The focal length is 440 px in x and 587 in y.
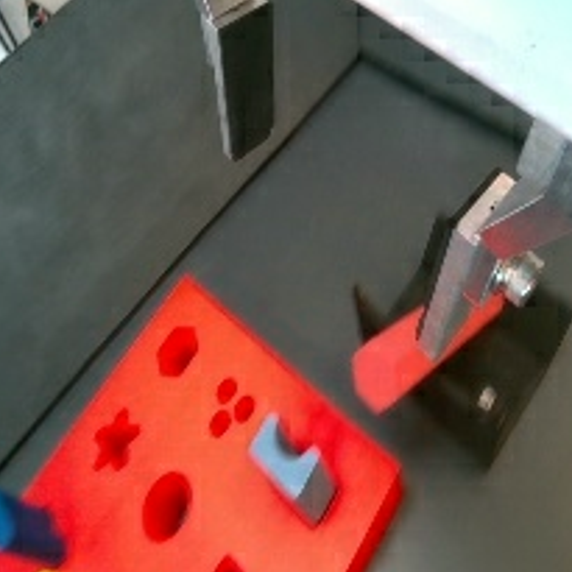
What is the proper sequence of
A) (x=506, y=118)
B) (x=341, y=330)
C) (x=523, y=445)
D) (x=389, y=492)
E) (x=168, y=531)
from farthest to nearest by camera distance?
(x=506, y=118)
(x=341, y=330)
(x=168, y=531)
(x=523, y=445)
(x=389, y=492)

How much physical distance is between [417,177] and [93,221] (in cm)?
32.8

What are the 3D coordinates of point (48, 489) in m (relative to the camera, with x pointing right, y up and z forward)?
(-0.187, -0.121, 0.345)

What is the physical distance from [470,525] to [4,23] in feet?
2.131

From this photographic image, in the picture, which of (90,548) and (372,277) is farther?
(372,277)

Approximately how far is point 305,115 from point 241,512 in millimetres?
349

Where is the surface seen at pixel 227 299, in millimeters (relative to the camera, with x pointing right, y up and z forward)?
(-58, -11, 441)

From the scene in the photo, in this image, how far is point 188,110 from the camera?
0.474 m

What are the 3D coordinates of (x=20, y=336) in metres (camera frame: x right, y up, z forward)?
(-0.256, -0.037, 0.429)

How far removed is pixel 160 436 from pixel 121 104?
0.862 ft

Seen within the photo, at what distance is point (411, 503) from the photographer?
1.025 ft

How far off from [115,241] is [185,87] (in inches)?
5.57

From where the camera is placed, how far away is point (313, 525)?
278 millimetres

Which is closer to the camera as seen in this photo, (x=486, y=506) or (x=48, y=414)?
(x=486, y=506)

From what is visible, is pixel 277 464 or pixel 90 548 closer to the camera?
pixel 277 464

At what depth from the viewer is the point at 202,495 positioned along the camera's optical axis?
1.008 feet

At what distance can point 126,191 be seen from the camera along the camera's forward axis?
1.498ft

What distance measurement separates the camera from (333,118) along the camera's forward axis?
512 millimetres

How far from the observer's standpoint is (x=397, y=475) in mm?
280

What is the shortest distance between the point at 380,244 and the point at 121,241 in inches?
10.34

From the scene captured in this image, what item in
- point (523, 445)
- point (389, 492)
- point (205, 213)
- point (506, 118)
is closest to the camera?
point (389, 492)

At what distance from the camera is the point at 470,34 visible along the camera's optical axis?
2.84 inches

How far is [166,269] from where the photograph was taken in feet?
1.543
